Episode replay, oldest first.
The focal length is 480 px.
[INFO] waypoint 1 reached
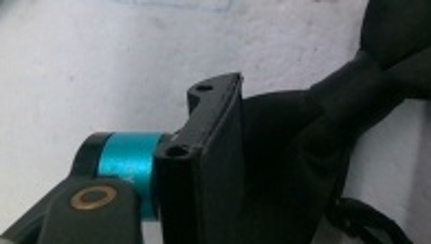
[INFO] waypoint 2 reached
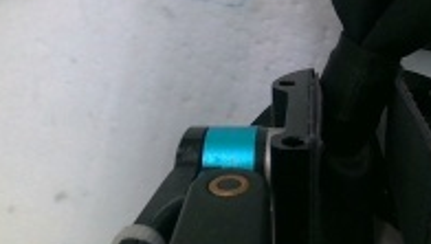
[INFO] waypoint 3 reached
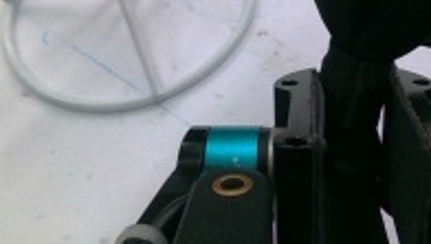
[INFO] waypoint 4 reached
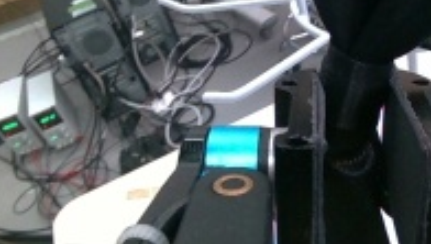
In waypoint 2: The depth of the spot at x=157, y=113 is 13.1 cm.
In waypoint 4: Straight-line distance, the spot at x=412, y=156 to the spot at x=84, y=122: 164.7 cm.
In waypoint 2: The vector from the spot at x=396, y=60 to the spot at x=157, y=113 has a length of 6.8 cm.
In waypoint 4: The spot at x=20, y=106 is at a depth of 156.0 cm.
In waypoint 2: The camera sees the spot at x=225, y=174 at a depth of 7.7 cm.
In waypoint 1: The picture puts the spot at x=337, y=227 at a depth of 11.9 cm.
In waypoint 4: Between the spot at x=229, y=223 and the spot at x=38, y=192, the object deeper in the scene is the spot at x=38, y=192.
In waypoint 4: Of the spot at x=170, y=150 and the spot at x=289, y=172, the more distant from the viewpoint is the spot at x=170, y=150.
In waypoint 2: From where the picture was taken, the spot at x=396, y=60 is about 8.4 cm away.
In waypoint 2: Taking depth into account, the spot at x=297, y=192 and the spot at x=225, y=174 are 1.2 cm apart.
